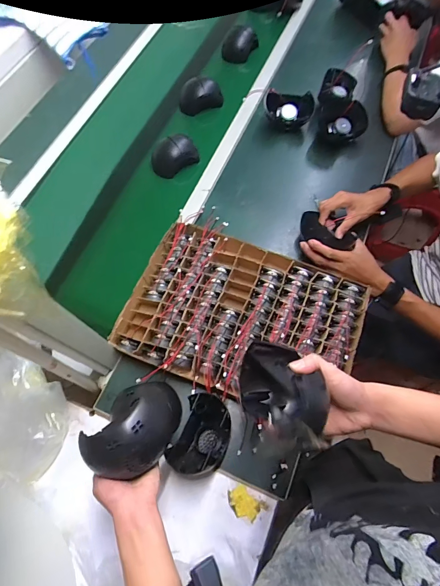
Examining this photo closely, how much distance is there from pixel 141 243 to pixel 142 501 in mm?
753

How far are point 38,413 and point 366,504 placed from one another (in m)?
0.53

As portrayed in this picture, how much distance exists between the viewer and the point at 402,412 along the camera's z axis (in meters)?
0.40

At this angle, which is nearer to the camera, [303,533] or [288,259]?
[303,533]

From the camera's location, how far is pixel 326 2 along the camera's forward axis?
1177 millimetres

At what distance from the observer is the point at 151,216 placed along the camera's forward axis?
1002 millimetres

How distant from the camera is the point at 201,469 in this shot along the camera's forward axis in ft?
1.81

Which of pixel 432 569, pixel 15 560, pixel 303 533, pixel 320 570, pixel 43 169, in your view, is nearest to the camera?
pixel 432 569

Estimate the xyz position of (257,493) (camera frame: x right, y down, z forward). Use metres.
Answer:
(0.065, 0.349, 0.593)

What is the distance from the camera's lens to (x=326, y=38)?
113.7 centimetres

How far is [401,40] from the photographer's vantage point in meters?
0.99

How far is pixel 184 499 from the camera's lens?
58.8 centimetres

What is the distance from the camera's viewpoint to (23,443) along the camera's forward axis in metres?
0.58

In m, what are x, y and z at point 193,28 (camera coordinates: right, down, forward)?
(-0.089, -0.899, 1.159)

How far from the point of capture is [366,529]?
306 mm

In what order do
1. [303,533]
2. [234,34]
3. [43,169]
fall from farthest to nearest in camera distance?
1. [234,34]
2. [43,169]
3. [303,533]

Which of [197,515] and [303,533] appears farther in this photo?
[197,515]

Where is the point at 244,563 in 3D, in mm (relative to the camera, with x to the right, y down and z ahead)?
(40, 434, 545)

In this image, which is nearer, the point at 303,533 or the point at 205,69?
the point at 303,533

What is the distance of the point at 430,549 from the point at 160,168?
90.6 centimetres

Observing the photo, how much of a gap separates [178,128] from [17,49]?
70.1cm

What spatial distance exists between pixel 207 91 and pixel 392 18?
59.1 cm

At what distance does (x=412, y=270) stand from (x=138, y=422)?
0.82 meters
